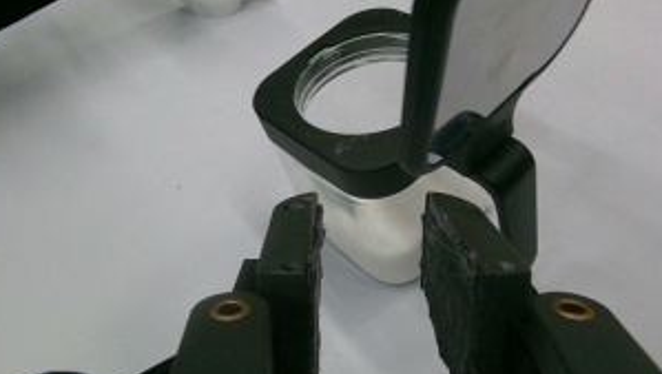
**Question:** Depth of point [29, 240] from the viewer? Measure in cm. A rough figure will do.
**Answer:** 28 centimetres from the camera.

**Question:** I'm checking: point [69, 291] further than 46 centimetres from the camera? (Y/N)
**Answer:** N

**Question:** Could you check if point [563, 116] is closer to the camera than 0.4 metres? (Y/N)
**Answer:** Y

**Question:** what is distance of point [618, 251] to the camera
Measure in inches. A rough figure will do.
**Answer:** It's 8 inches away.

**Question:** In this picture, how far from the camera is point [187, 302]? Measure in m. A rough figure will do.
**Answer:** Looks like 0.23 metres.

